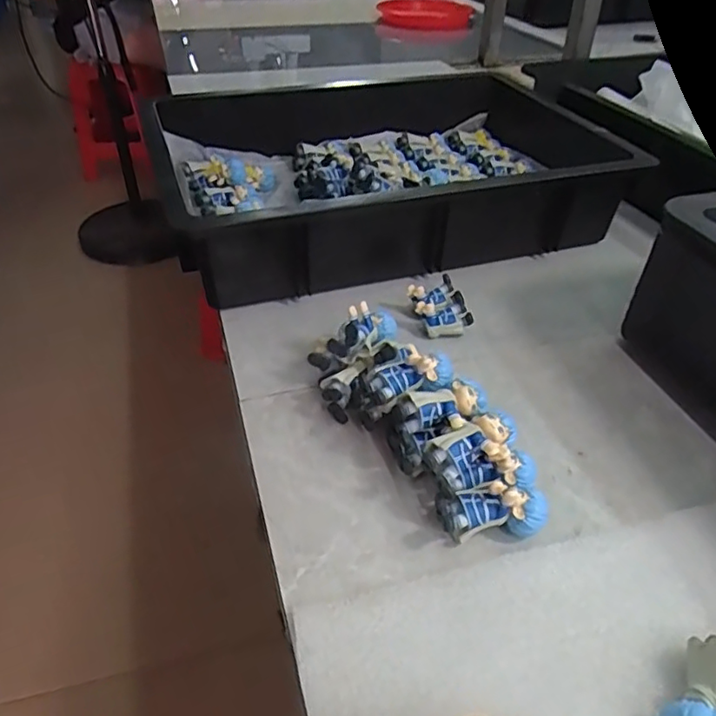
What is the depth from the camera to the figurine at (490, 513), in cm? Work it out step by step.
Opposite edges: (438, 515), (548, 506)
Real span across the line of sight ~ 6.3 cm
Span in pixels = sqrt((548 - 438)**2 + (515 - 506)**2) = 110 px
Focal length ~ 600 px
Distance = focal length * real span / span in pixels = 600 * 6.3 / 110 = 34.4 cm
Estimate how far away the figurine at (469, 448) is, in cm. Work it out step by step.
Opposite edges: (426, 467), (513, 420)
Real span across the line of sight ~ 5.8 cm
Span in pixels = sqrt((513 - 426)**2 + (467 - 420)**2) = 99 px
Distance = focal length * real span / span in pixels = 600 * 5.8 / 99 = 35.2 cm
